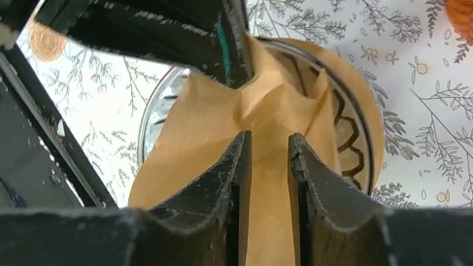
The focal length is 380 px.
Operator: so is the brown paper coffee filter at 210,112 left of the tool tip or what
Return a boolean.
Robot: true
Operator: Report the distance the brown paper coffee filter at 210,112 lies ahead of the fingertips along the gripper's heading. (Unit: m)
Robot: 0.023m
